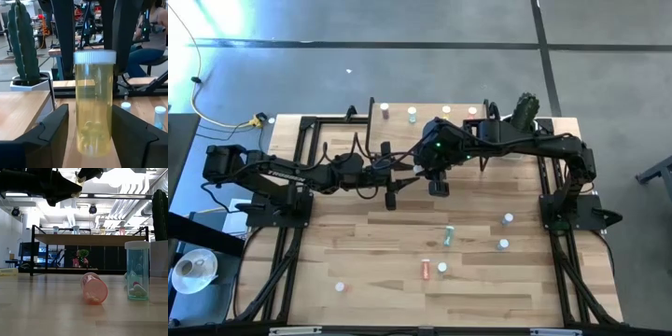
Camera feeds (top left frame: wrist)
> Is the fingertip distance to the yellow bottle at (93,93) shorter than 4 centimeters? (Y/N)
Y
